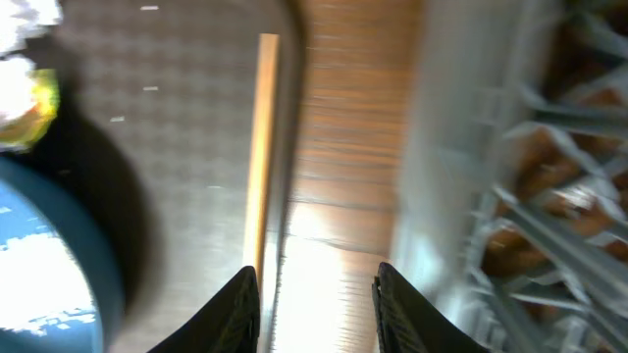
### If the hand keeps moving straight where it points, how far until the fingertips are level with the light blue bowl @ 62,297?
Close to 11.2 centimeters.

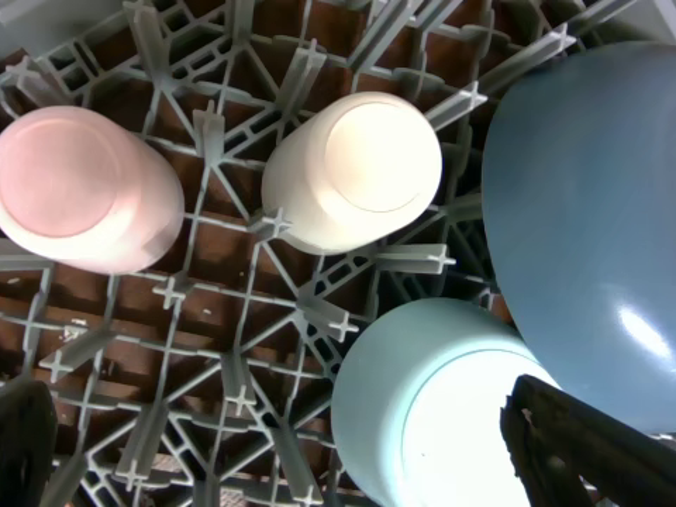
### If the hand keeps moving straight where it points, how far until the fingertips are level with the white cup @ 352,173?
Close to 10.1 centimeters.

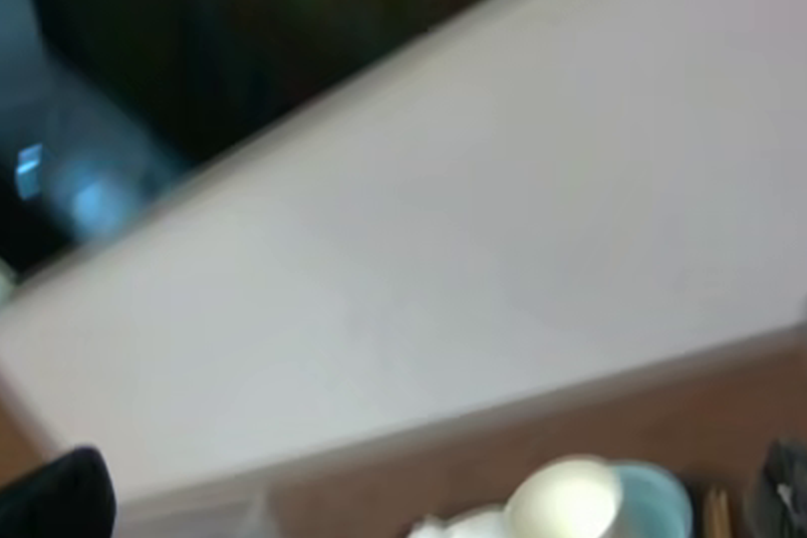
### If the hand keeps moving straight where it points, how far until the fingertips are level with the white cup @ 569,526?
Close to 22.9 centimeters.

